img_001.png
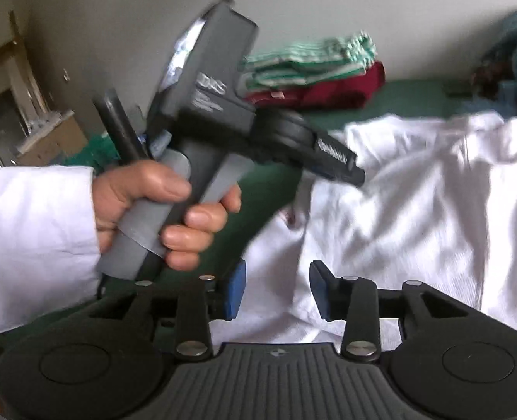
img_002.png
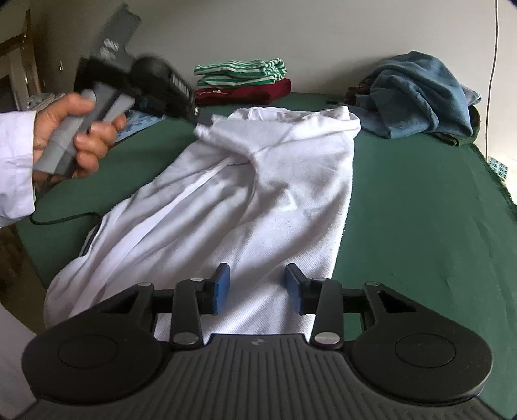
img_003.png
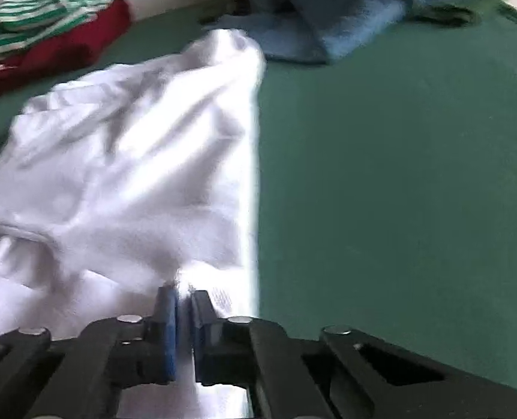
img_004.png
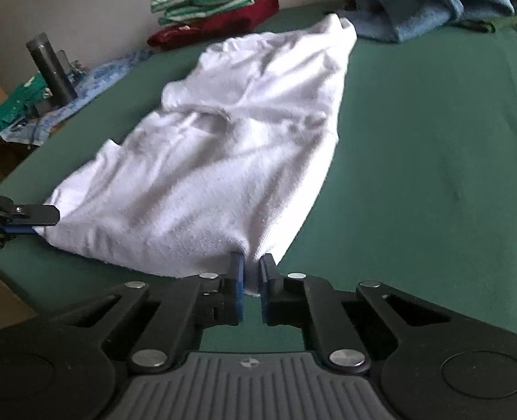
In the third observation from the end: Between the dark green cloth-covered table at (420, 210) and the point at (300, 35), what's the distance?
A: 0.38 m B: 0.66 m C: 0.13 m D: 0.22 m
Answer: B: 0.66 m
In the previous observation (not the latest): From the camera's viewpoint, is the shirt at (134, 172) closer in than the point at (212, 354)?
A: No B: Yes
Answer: A: No
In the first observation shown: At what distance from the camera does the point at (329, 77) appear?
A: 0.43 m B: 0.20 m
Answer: A: 0.43 m
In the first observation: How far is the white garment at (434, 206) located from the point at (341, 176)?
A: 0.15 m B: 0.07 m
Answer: B: 0.07 m
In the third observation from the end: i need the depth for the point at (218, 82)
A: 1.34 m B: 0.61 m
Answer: B: 0.61 m
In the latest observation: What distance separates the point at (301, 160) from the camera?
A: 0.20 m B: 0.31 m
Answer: A: 0.20 m
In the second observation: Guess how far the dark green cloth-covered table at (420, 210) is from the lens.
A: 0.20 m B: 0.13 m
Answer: A: 0.20 m
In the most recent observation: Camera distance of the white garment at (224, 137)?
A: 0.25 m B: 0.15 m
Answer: A: 0.25 m
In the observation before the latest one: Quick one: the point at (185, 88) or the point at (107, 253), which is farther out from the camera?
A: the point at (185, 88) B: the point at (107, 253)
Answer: A: the point at (185, 88)
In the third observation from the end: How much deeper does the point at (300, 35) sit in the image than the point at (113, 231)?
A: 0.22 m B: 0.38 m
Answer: B: 0.38 m
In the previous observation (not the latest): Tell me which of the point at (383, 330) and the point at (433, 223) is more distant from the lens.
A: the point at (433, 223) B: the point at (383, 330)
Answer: A: the point at (433, 223)
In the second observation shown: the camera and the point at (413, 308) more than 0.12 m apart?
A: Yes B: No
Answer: B: No
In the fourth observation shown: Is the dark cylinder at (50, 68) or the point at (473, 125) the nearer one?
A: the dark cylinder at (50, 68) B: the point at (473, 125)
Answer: B: the point at (473, 125)
